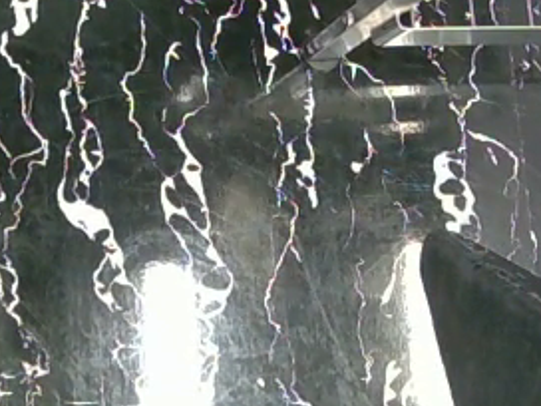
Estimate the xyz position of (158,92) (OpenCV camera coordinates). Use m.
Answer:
(-0.062, -0.061, 0.423)

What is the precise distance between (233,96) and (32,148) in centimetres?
11.5

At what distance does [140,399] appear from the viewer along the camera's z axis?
40.4 centimetres

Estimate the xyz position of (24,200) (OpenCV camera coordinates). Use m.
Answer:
(-0.127, -0.002, 0.395)

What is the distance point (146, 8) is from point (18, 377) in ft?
0.681

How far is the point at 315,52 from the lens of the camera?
444 millimetres

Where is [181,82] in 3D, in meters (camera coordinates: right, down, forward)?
(-0.050, -0.067, 0.428)

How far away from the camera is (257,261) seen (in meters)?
0.431

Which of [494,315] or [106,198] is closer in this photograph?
[494,315]

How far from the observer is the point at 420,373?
45.5cm

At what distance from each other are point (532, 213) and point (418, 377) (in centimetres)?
12.5

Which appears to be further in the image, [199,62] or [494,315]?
[199,62]

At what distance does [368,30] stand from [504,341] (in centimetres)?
29.7

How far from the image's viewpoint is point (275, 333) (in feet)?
1.413

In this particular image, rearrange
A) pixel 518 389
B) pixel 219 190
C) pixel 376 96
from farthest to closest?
pixel 376 96 > pixel 219 190 > pixel 518 389

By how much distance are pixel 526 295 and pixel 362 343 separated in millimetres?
341

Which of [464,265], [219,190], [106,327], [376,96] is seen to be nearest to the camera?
[464,265]

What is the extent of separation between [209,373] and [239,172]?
0.109 meters

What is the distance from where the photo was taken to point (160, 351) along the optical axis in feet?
1.345

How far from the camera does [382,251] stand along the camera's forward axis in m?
0.456

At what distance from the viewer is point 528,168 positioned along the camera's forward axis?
0.492m

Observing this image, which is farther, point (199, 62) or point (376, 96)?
point (376, 96)

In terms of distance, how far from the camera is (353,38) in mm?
408
